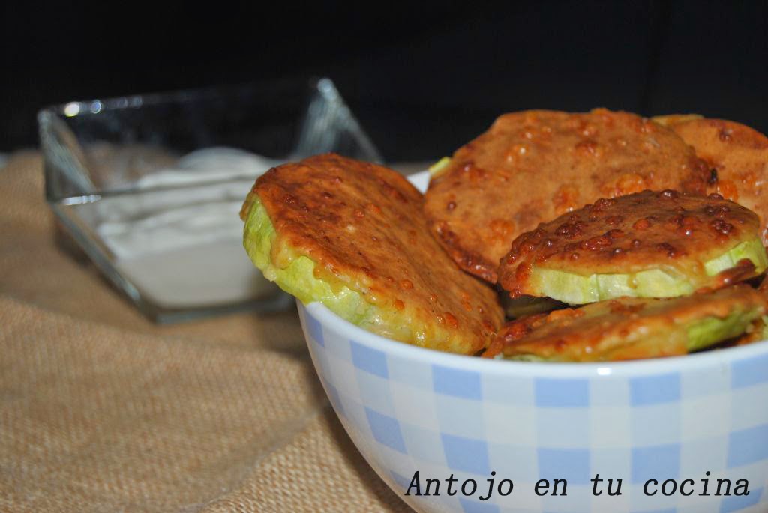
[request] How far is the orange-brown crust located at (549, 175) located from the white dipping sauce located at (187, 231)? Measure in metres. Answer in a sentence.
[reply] The estimated distance from the white dipping sauce located at (187, 231) to the orange-brown crust located at (549, 175) is 0.177 m.
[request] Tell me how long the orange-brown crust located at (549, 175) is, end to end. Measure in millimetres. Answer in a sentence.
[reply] The overall length of the orange-brown crust located at (549, 175) works out to 68 mm.
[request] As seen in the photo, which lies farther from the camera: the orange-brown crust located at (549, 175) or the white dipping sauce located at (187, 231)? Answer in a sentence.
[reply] Of the orange-brown crust located at (549, 175) and the white dipping sauce located at (187, 231), the camera is farther from the white dipping sauce.
